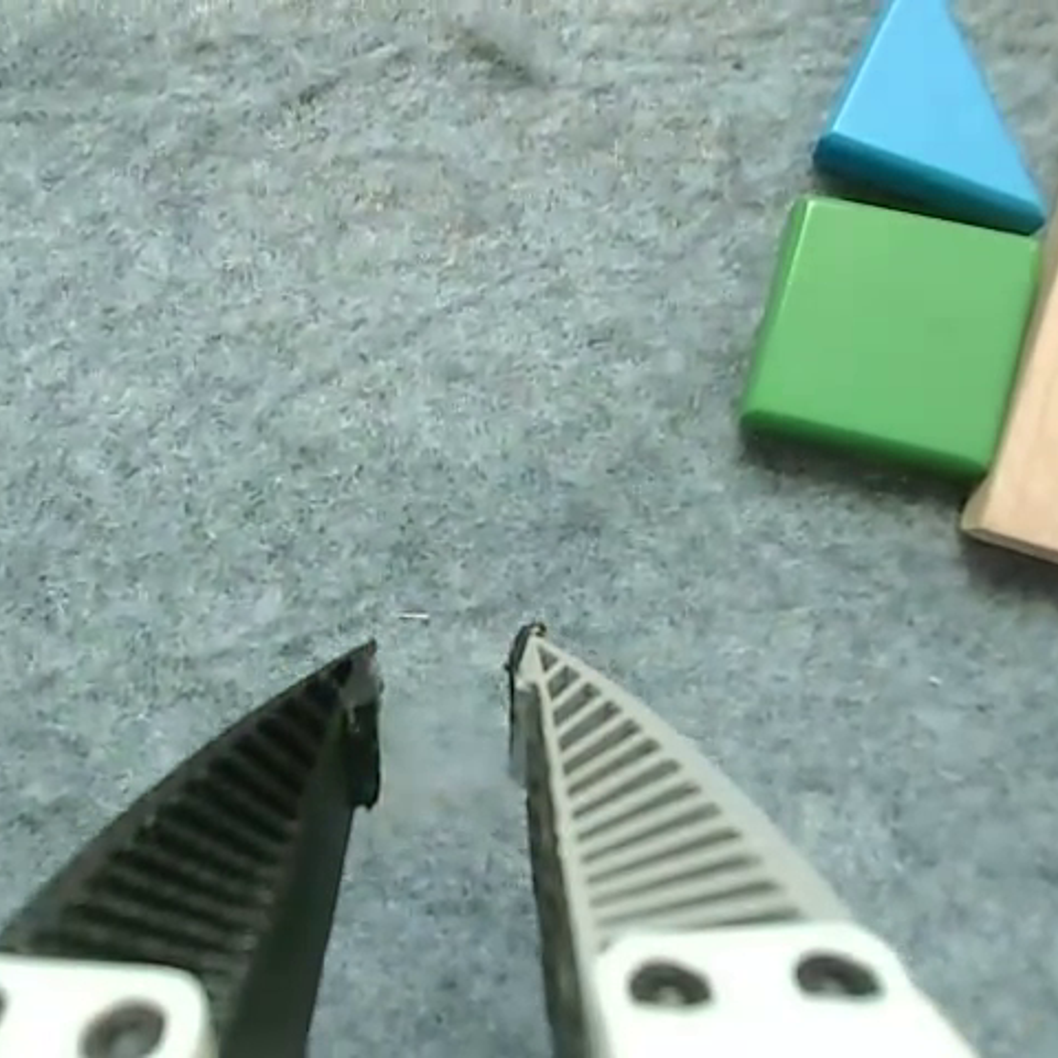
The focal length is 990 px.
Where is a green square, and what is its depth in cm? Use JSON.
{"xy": [893, 329], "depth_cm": 14.4}
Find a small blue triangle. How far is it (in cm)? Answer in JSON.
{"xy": [918, 131], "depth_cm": 14.7}
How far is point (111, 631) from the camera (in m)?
0.167
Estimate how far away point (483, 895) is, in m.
0.157
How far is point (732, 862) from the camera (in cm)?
9.0
